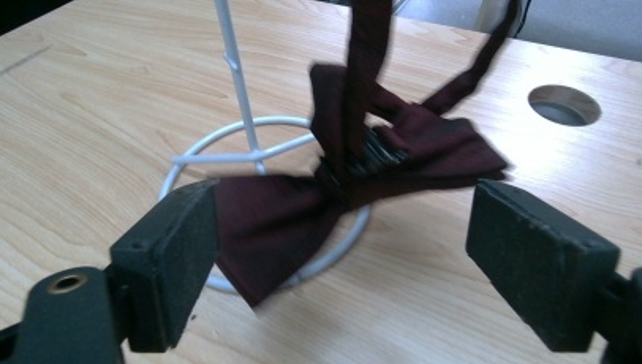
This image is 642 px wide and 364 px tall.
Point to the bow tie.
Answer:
[377, 173]

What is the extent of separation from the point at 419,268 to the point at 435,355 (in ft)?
0.141

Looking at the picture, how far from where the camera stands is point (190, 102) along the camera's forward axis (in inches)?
11.25

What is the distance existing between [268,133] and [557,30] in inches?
63.44

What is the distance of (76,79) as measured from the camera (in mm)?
316

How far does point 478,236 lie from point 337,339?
3.86 inches

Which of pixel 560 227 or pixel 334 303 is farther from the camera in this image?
pixel 334 303

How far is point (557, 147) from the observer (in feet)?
0.773

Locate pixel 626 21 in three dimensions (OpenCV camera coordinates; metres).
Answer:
(1.236, -0.649, 1.407)

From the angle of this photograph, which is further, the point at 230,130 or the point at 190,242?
the point at 230,130

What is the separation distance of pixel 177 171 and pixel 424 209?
0.164m

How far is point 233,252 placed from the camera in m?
0.138

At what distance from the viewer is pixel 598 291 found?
6.6cm

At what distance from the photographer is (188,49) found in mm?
337

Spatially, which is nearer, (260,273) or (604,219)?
(260,273)

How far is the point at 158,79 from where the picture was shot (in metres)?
0.309

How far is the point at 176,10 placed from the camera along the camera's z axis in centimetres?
39.2

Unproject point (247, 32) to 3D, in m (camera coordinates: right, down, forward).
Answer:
(-0.076, -0.153, 0.351)
